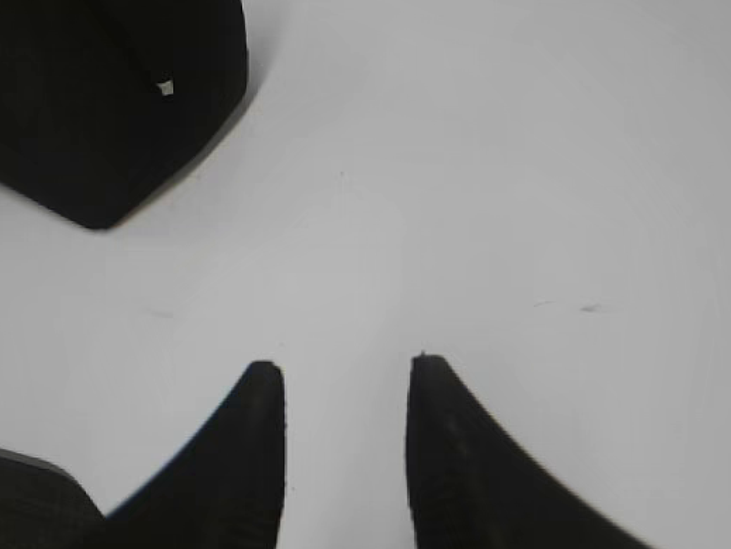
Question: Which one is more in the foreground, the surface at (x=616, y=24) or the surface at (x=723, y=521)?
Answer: surface at (x=723, y=521)

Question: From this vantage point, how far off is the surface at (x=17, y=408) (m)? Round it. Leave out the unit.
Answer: 0.34

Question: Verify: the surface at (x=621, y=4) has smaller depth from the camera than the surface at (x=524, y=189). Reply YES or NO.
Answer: NO

